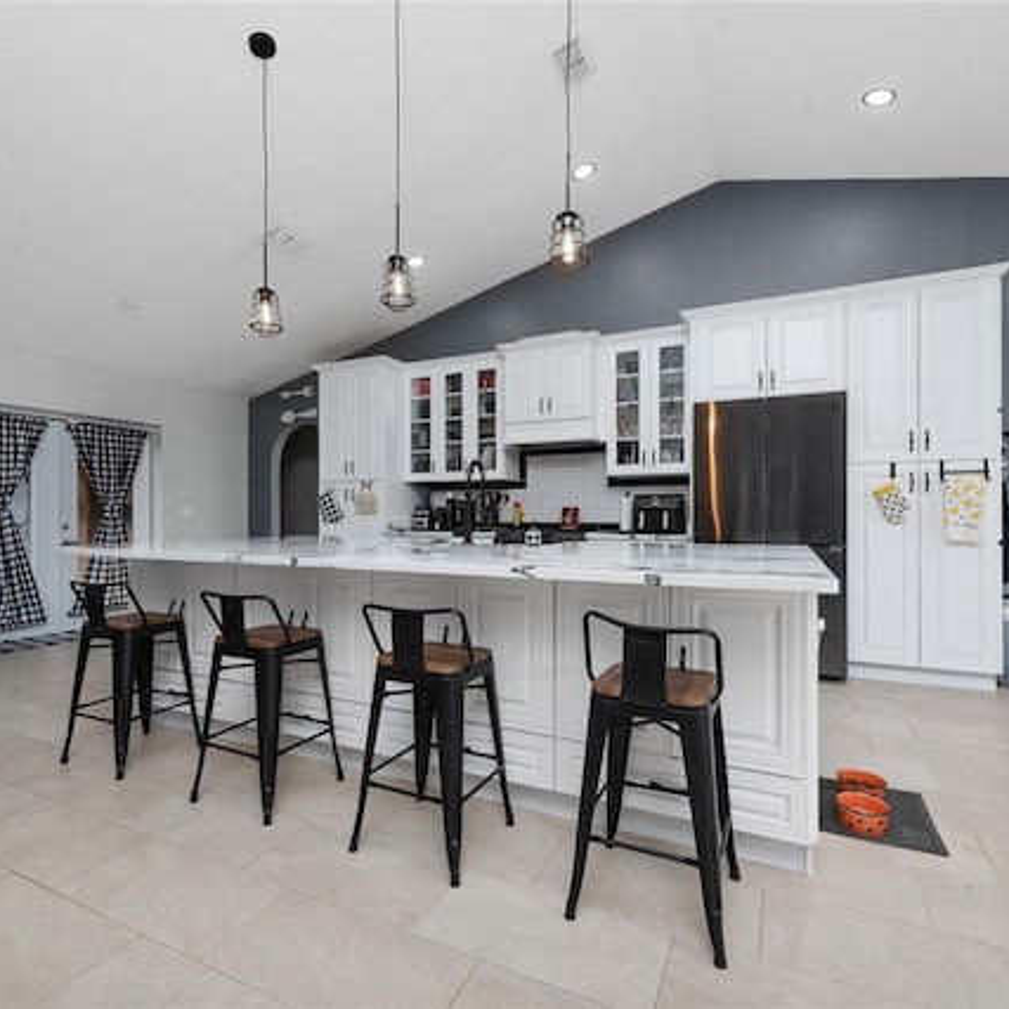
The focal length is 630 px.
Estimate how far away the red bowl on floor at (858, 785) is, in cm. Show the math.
Edges: (836, 779), (887, 786)
Actual size: about 19.8 cm
Apparent size = sqrt((887 - 836)^2 + (786 - 779)^2) = 51 px
Distance = focal length * actual size / apparent size = 630 * 19.8 / 51 = 244.6 cm
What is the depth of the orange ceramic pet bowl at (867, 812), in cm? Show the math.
Edges: (837, 811), (891, 811)
Actual size: about 18.5 cm
Apparent size = 891 - 837 = 54 px
Distance = focal length * actual size / apparent size = 630 * 18.5 / 54 = 215.8 cm
